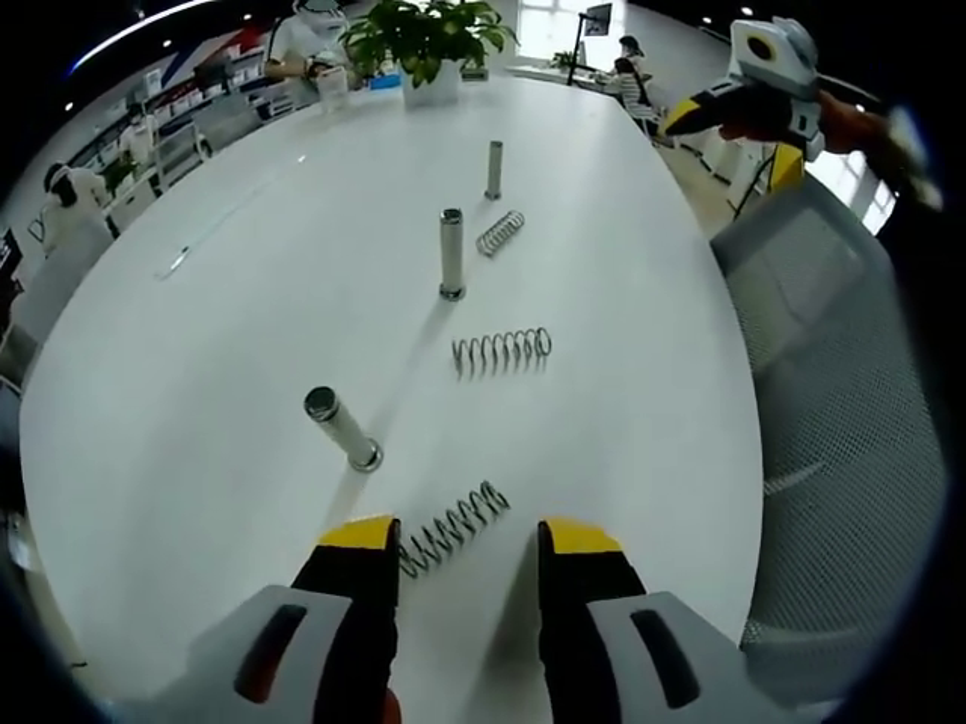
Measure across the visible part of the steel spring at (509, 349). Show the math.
Real span ≈ 5.7 cm
Edges: (453, 358), (551, 343)
Span in the image = √((551 − 453)² + (358 − 343)²) = 99 px
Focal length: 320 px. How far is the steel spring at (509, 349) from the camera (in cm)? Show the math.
Depth = focal length × real span / span in the image = 320 × 5.7 / 99 = 18.4 cm
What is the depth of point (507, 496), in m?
0.13
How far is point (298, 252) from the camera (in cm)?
22.2
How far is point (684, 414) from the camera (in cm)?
15.7
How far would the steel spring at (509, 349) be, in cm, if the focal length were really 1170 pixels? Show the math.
Depth = focal length × real span / span in the image = 1170 × 5.7 / 99 = 67.4 cm
